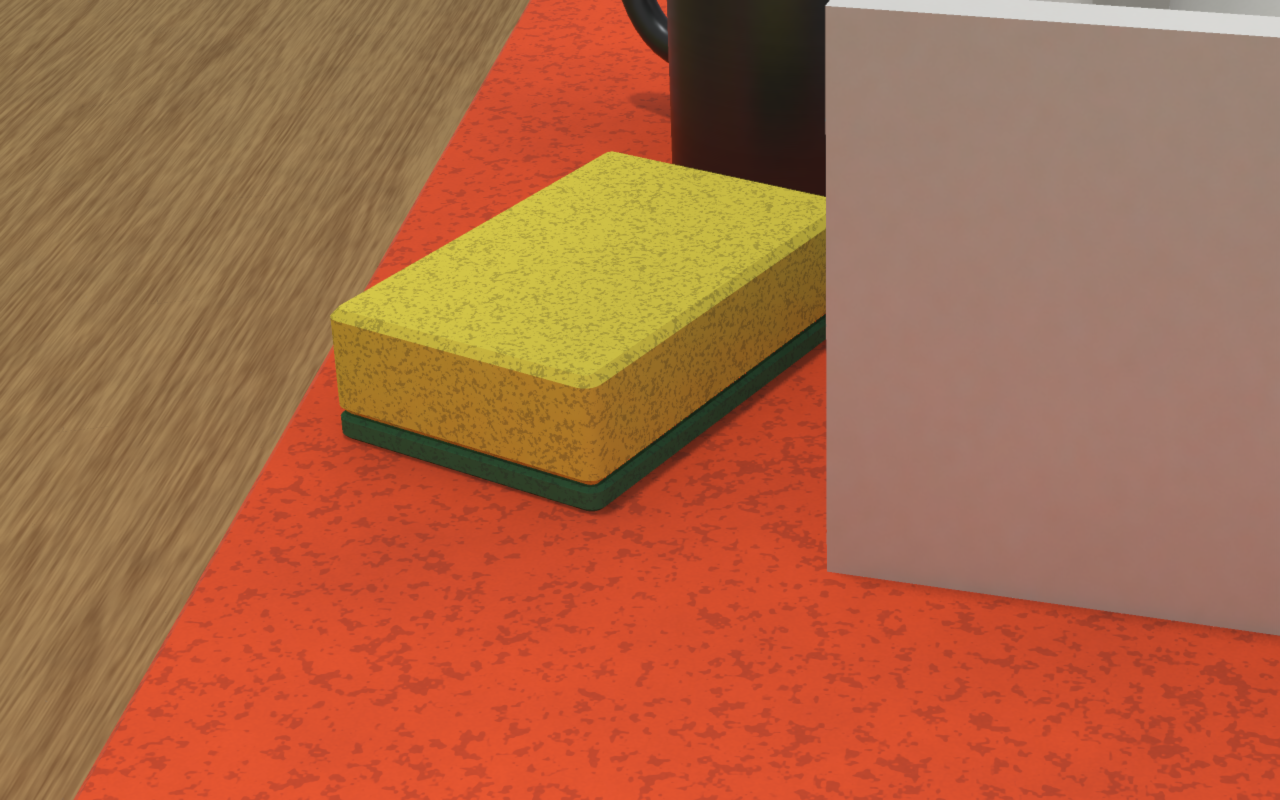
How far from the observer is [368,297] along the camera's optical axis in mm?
549

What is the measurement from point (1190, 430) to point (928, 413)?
0.164 ft

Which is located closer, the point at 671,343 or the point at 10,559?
the point at 671,343

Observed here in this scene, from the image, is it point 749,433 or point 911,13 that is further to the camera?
point 749,433

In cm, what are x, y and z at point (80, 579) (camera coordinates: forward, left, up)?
(186.6, 42.7, -13.7)

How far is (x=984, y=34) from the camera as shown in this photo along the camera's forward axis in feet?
1.431

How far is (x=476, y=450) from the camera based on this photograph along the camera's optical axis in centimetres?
53.7

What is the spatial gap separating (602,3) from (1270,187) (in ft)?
1.411

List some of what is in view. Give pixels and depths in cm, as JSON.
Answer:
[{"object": "sponge", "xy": [586, 328], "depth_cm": 53.0}]

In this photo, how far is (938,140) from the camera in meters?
0.448

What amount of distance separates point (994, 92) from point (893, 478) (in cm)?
8.4

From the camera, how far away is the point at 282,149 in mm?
2656

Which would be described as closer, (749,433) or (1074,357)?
(1074,357)

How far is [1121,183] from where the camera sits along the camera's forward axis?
1.445 ft

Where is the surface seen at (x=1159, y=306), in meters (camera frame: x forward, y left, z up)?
(0.449, -0.095, 0.017)

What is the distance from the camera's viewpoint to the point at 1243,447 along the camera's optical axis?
0.456m

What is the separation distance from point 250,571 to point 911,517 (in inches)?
5.39

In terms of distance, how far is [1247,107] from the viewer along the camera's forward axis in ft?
1.400
